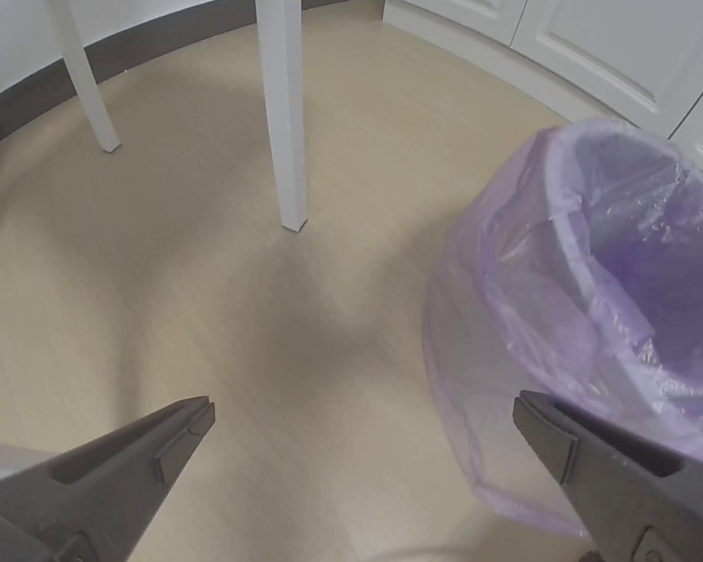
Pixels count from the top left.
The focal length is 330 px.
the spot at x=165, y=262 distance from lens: 36.9 centimetres
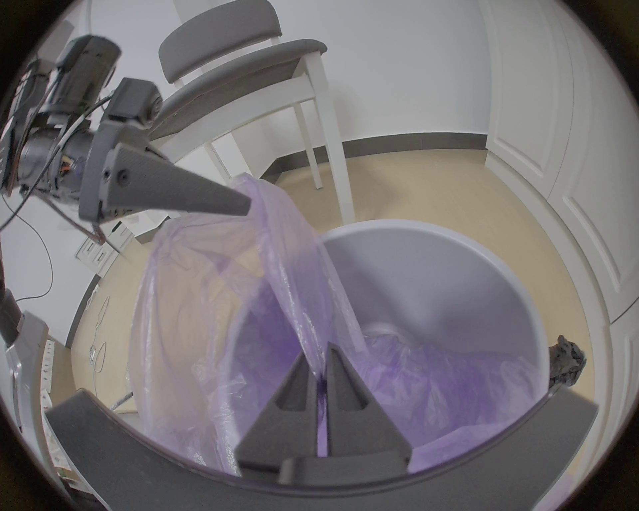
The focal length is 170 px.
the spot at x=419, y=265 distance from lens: 15.1 centimetres
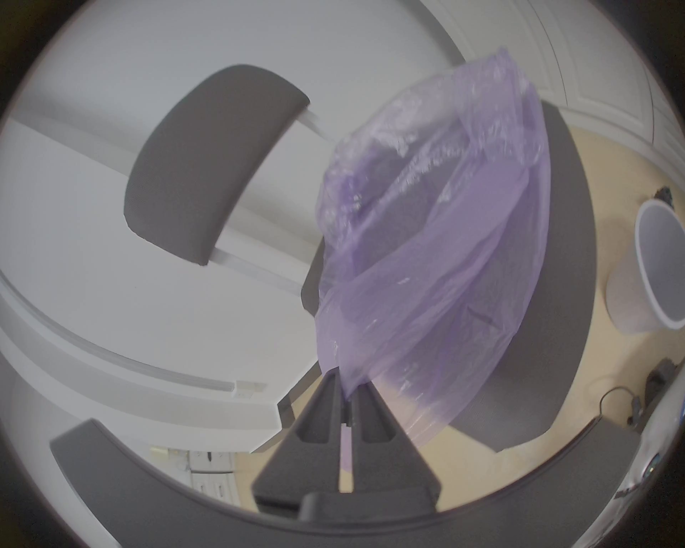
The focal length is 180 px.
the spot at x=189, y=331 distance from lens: 45.0 centimetres
